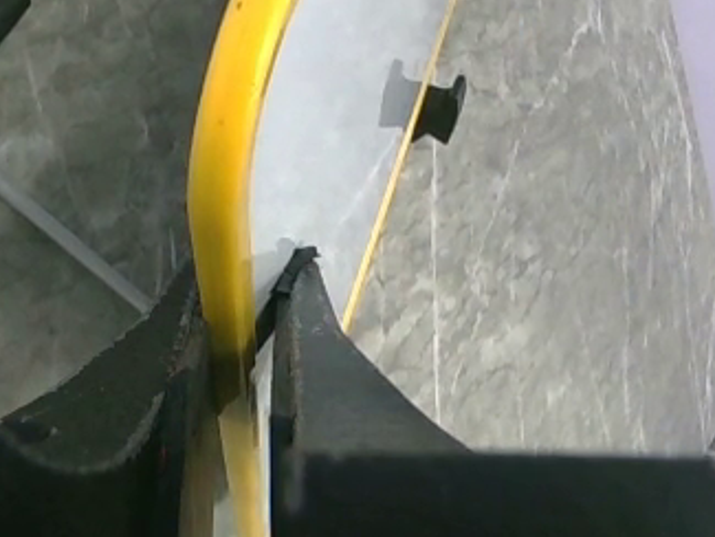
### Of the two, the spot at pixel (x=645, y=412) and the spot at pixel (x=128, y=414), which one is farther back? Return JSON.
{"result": "spot at pixel (x=645, y=412)"}

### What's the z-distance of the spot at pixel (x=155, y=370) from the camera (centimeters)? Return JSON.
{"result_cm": 9.4}

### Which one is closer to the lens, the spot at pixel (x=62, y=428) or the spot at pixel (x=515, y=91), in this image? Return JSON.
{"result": "spot at pixel (x=62, y=428)"}

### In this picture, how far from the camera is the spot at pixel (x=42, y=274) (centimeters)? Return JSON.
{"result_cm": 23.0}

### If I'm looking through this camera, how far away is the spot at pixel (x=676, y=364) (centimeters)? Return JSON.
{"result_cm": 63.7}

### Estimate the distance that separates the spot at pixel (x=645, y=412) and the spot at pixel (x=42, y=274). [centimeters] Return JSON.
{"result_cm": 45.0}

